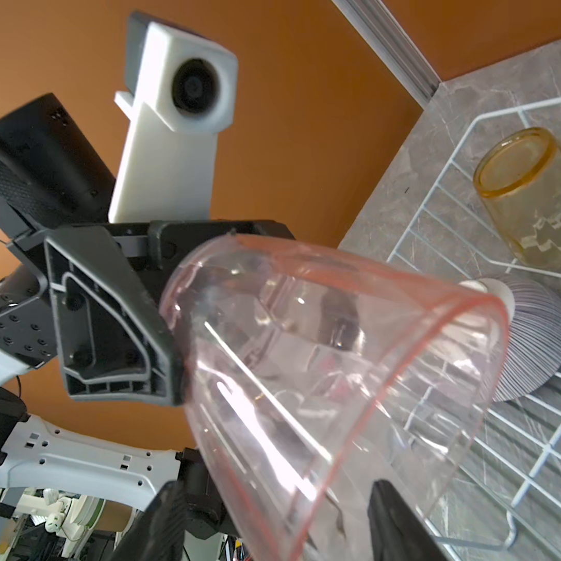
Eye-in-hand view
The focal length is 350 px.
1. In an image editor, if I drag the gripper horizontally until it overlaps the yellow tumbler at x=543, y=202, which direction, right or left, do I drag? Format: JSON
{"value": "right"}
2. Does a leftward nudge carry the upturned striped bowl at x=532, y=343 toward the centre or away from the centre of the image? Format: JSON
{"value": "toward the centre"}
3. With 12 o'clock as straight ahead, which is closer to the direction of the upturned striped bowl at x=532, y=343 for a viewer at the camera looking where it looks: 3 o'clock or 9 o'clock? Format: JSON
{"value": "3 o'clock"}
